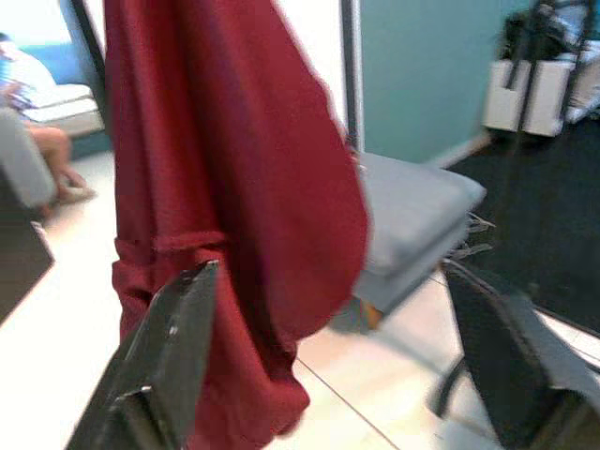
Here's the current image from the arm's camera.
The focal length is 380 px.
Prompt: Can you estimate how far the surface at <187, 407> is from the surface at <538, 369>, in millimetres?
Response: 68 millimetres

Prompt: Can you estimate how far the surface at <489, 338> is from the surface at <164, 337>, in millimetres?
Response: 69 millimetres

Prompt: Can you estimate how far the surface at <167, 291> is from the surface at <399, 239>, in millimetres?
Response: 860 millimetres

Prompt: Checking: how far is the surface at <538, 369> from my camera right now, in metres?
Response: 0.068 metres

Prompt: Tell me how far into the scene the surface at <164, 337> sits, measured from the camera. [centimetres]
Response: 7.5 centimetres

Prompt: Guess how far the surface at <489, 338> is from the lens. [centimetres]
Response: 8.4 centimetres

